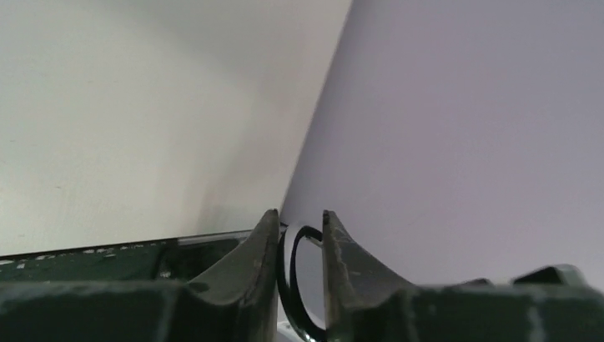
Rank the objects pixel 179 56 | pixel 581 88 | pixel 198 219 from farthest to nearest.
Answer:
pixel 581 88 > pixel 198 219 > pixel 179 56

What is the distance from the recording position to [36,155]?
330 millimetres

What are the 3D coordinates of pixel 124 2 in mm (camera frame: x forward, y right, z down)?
(357, -176, -167)

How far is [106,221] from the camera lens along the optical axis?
0.421 m

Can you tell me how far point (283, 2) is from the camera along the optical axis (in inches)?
23.01

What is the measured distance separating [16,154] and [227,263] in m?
0.328

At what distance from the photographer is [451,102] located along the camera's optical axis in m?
0.768

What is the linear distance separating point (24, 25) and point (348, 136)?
652 mm

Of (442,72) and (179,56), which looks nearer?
(179,56)

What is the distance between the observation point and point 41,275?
370 mm

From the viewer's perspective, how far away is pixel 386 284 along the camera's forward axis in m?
0.075

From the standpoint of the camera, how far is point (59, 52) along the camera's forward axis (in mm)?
320

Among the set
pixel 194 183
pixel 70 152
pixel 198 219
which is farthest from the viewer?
pixel 198 219

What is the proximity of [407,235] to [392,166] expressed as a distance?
15.6 centimetres

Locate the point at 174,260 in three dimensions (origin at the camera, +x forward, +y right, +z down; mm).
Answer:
(542, -193, 136)

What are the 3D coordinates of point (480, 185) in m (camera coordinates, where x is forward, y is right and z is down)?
(0.733, 0.368, 0.030)

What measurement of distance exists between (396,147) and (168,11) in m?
0.556

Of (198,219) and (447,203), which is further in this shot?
(447,203)

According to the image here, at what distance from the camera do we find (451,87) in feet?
2.527

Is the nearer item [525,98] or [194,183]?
[194,183]

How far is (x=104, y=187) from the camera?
1.324 feet

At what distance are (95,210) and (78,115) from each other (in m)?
0.112

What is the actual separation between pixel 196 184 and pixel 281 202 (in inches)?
12.23
